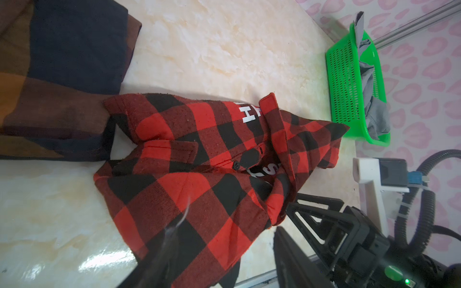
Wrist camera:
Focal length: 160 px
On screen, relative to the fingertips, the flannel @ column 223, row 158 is higher.
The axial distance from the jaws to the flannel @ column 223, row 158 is 13 centimeters.
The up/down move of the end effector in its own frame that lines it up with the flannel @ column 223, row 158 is 3 centimeters down.
